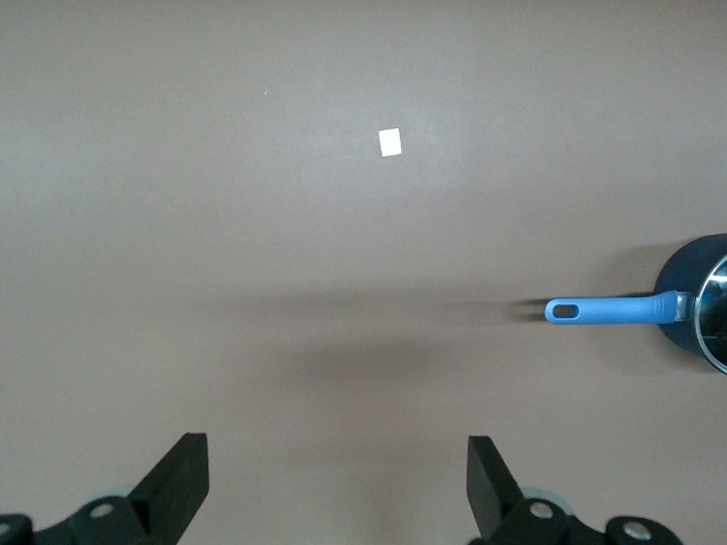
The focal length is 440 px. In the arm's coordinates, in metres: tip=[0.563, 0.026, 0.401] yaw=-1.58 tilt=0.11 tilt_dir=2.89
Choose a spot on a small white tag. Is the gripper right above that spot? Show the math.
Small white tag: at (390, 139)
Going straight down, the gripper lands at: (367, 264)
Offset right in the picture ≈ 0.032 m
Offset up in the picture ≈ 0.154 m
Picture right, in the arm's axes = (cos(yaw), sin(yaw)) = (cos(-1.58), sin(-1.58)) = (-0.009, -1.000)
Picture up, in the arm's axes = (-sin(yaw), cos(yaw)) = (1.000, -0.009)
Move = offset right × picture right + offset up × picture up = 0.032 × (-0.009, -1.000) + 0.154 × (1.000, -0.009) = (0.154, -0.033) m
Target = tip + move = (0.563, 0.026) + (0.154, -0.033) = (0.717, -0.007) m
Length of the move = √(0.154² + (-0.033)²) = 0.157 m
Lined up (within 0.02 m)? 0.157 ≥ 0.02, so no
